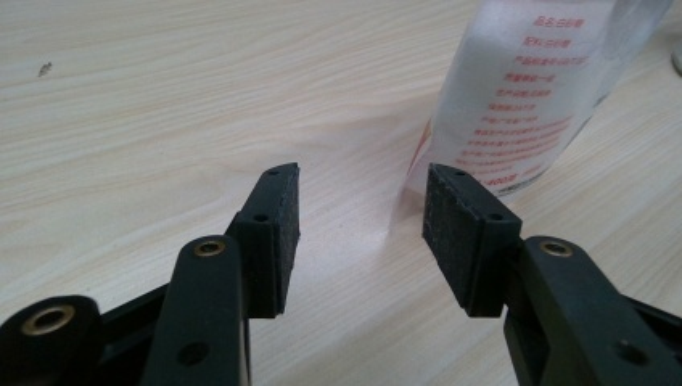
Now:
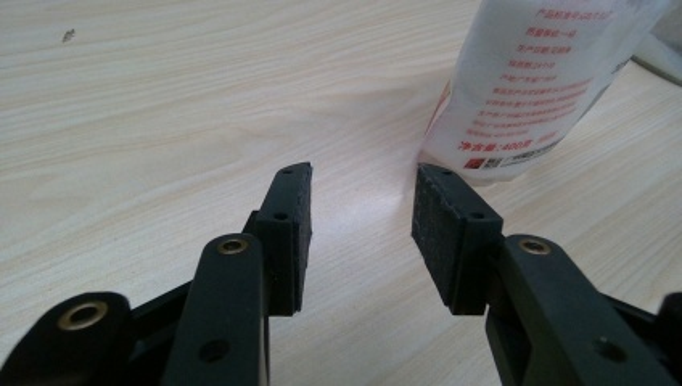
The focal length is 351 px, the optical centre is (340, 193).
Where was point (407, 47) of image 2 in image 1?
[392, 72]
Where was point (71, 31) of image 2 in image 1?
[48, 64]
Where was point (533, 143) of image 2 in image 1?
[518, 177]
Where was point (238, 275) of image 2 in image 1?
on the gripper
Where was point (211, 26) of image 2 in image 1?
[193, 55]
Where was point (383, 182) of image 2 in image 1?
[368, 217]
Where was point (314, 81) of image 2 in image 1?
[297, 111]
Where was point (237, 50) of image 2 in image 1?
[219, 80]
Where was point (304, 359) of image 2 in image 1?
out of view
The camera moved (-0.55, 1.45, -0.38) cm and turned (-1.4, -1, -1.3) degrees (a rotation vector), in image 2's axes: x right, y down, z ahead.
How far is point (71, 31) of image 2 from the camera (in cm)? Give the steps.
In image 1: (48, 64)
Lens distortion: small
Corrected for the turn = (48, 64) rotated by (1.4, 1, 1.3) degrees = (59, 50)
Shift in y = 50 - 31 = 19 px
Pixels from centre = 50 - 193 = -143 px
Depth = (focal length · move down - pixels from centre · move ahead) / shift = (351 · 1.45 - (-143) · (-0.38)) / 19 = (508.95 - 54.34) / 19 = 454.61 / 19 = 23.9 cm
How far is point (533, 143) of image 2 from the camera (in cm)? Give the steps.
In image 1: (518, 177)
Lens distortion: small
Corrected for the turn = (518, 177) rotated by (1.4, 1, 1.3) degrees = (526, 172)
Shift in y = 172 - 143 = 29 px
Pixels from centre = 172 - 193 = -21 px
Depth = (focal length · move down - pixels from centre · move ahead) / shift = (351 · 1.45 - (-21) · (-0.38)) / 29 = (508.95 - 7.98) / 29 = 500.97 / 29 = 17.3 cm
